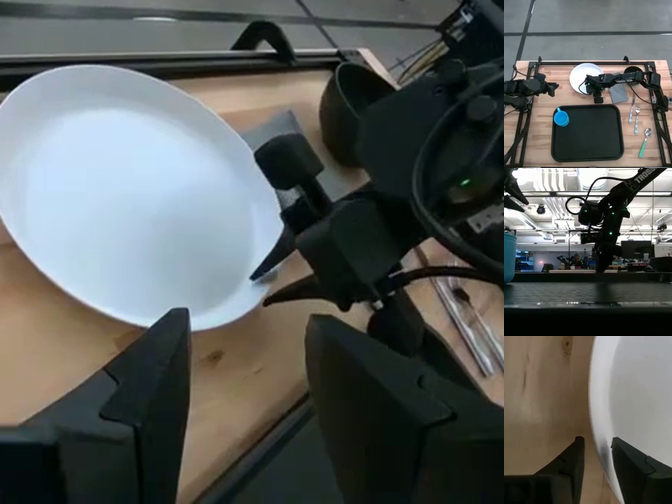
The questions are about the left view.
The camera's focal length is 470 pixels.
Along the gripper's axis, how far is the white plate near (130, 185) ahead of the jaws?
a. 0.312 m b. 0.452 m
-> a.
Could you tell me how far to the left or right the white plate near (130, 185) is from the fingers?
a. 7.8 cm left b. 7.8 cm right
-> a.
